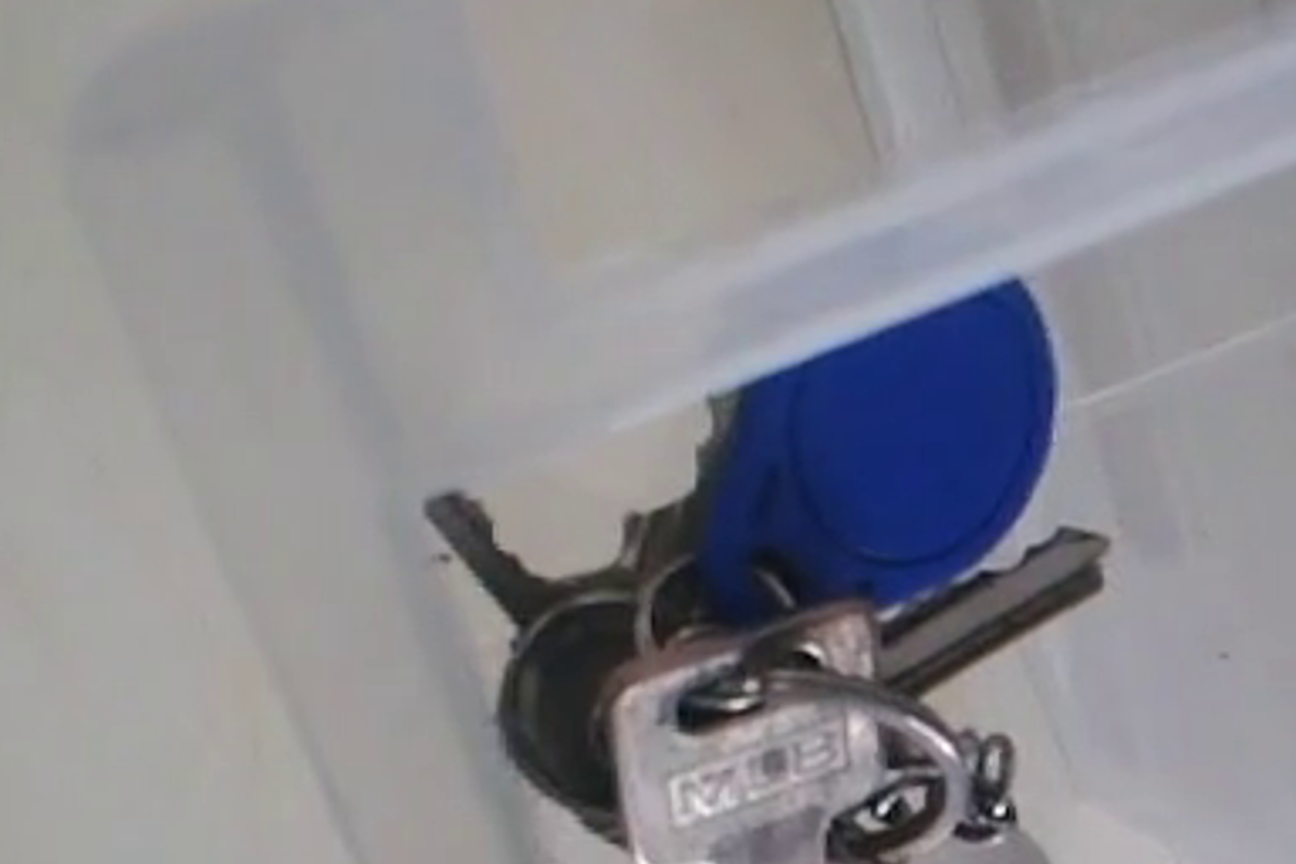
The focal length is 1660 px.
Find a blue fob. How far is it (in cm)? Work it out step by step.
Pixel: (889, 457)
Opposite edges: (704, 539), (1054, 405)
Size in pixels = sqrt((1054 - 704)^2 + (539 - 405)^2) = 375 px
True size ≈ 3.4 cm
Distance = focal length * true size / size in pixels = 1660 * 3.4 / 375 = 15.1 cm
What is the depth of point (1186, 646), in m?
0.339
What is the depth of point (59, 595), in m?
0.279
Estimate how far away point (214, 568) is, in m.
0.285
